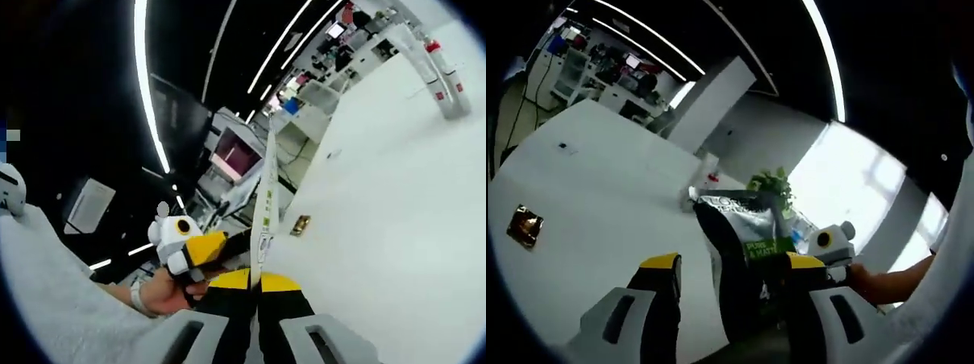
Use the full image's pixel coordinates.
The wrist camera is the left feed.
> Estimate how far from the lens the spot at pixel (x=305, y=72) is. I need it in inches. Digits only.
173.7
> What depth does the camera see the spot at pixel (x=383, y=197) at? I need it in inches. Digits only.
8.5
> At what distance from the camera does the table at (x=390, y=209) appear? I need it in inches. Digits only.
7.4
